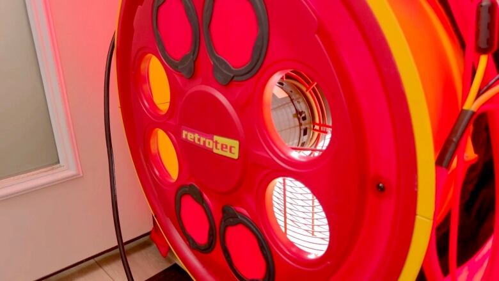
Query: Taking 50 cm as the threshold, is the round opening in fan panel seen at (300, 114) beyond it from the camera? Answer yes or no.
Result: yes
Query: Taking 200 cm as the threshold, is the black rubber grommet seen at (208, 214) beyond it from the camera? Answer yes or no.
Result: no
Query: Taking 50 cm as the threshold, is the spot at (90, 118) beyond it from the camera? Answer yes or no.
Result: yes
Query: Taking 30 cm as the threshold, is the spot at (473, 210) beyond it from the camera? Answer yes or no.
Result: yes
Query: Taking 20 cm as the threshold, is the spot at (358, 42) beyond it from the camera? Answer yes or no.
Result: yes
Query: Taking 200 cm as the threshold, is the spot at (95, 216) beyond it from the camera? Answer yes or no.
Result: no
